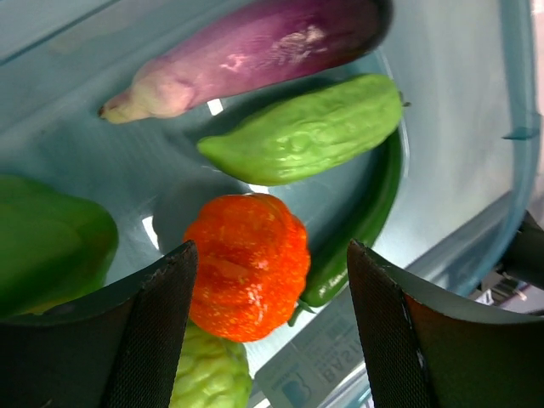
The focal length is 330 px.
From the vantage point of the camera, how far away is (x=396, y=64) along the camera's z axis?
0.798 ft

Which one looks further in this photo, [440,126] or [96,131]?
[440,126]

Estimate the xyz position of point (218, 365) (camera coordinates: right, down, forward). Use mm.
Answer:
(-30, 85, 176)

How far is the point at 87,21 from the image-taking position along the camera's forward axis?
0.153 m

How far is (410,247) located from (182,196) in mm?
228

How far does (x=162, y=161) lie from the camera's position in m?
0.188

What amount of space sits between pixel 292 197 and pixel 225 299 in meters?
0.102

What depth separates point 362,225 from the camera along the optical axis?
24.9 cm

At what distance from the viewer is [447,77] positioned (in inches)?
10.90

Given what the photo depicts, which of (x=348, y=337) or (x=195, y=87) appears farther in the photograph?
(x=348, y=337)

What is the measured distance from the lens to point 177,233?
8.02 inches

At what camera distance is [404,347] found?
0.084 m

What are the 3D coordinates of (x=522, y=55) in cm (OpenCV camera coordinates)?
(14.3, -8.7, 19.0)

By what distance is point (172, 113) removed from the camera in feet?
0.528

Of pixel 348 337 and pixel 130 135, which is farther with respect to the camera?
pixel 348 337

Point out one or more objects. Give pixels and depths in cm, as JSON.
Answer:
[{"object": "tomato", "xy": [246, 268], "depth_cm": 15.5}, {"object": "green bell pepper", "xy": [51, 246], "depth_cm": 11.6}]

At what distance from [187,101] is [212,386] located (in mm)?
144

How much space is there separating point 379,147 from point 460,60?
0.110 m
